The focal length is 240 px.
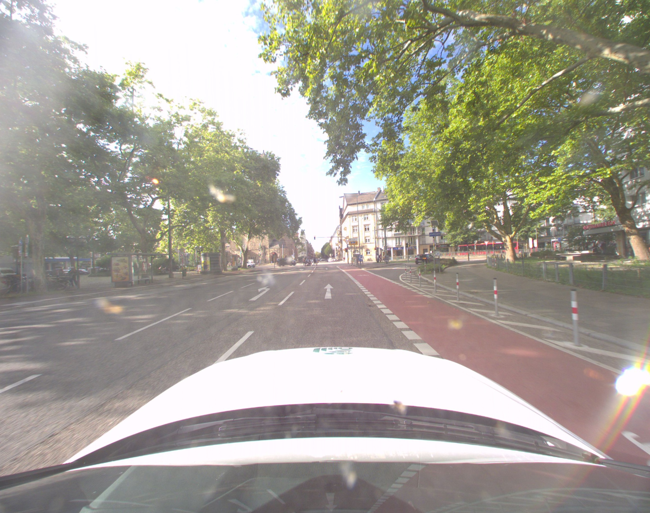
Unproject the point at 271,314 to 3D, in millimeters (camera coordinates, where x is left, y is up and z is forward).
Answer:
(1574, -1586, 6607)

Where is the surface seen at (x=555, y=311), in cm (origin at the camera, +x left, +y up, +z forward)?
(-555, -137, 596)

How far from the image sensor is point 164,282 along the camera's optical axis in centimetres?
2083

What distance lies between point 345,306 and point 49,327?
7674 mm

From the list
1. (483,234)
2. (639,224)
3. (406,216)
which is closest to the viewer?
(639,224)

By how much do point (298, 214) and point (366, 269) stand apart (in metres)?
24.8

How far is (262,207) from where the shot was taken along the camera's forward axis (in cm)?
3298

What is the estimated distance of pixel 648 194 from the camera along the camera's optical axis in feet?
74.6

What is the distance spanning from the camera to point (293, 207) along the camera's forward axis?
151 feet

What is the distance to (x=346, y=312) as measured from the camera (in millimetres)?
6552

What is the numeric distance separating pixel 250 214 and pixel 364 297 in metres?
20.6

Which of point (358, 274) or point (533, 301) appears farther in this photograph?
point (358, 274)

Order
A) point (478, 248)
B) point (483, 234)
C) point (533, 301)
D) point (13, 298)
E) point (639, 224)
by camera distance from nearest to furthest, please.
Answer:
point (533, 301), point (13, 298), point (639, 224), point (478, 248), point (483, 234)

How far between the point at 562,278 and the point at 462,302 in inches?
222

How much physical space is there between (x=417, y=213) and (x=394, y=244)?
47.1 metres

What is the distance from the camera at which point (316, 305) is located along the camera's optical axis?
25.8ft

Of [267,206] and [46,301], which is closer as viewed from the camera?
[46,301]

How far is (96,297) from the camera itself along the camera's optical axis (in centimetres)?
1282

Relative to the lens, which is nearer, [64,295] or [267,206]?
[64,295]

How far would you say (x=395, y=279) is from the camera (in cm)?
1574

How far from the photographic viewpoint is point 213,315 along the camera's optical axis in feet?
21.7

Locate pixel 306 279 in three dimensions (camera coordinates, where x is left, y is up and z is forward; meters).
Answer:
(1.64, -1.72, 17.14)

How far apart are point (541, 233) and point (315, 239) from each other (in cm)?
6027
